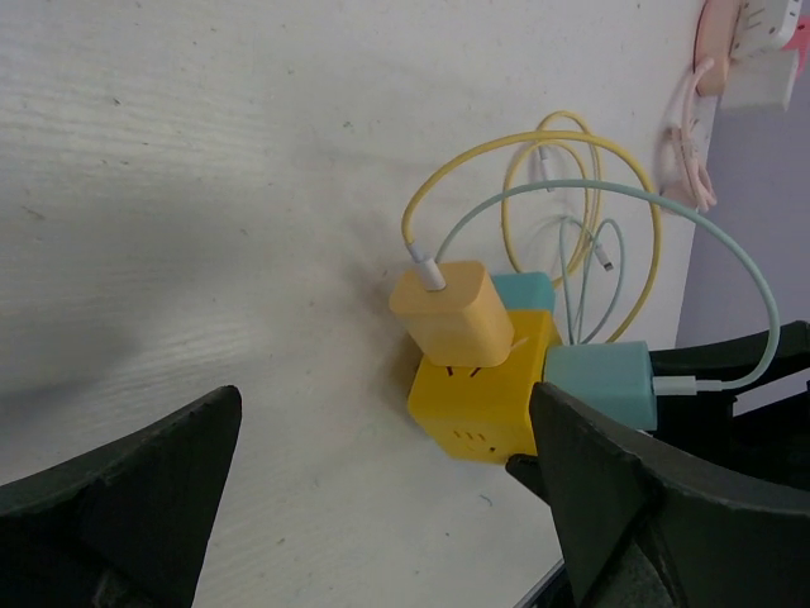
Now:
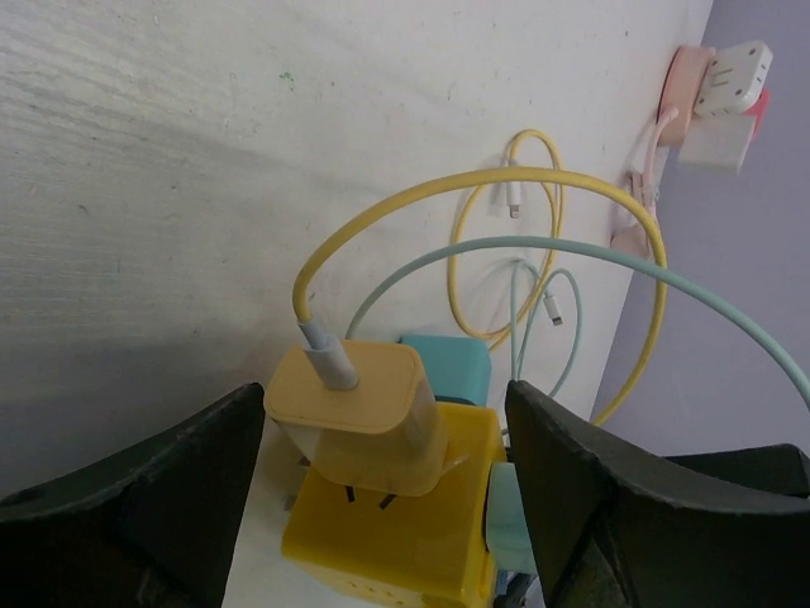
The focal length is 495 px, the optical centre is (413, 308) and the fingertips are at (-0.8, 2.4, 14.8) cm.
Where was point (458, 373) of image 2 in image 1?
[526, 295]
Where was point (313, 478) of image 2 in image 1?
[425, 364]
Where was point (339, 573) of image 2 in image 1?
[446, 423]
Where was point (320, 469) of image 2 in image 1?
[429, 355]
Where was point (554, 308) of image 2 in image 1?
[604, 255]
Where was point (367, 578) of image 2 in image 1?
[464, 421]
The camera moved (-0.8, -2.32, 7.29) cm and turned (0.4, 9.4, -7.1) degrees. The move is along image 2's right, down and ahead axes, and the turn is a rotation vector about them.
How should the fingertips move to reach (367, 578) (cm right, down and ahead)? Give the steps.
In image 1: (464, 421)
Lens distortion: small
Without the rotation = (464, 421) rotated by (-0.4, -9.4, 7.1) degrees = (368, 425)
Disparity in y = 425 - 578 = -153 px
Pixels from centre = 425 - 308 = 117 px
Depth = (focal length × move down - pixels from centre × move ahead) / disparity = (495 × (-2.32) - 117 × 7.29) / (-153) = (-1148.4 - 852.93) / (-153) = -2001.33 / (-153) = 13.1 cm
Right of the camera = (x - centre x) × depth / focal length = (367 - 413) × 13.1 / 495 = -1.2 cm
Down from the camera = (y - centre y) × depth / focal length = (578 - 308) × 13.1 / 495 = 7.1 cm
From the fingertips = (right, down, depth) - fingertips = (-1.2, 7.1, 13.1) - (-0.8, 2.4, 14.8) = (-0.4, 4.7, -1.7) cm
Between the fingers? no
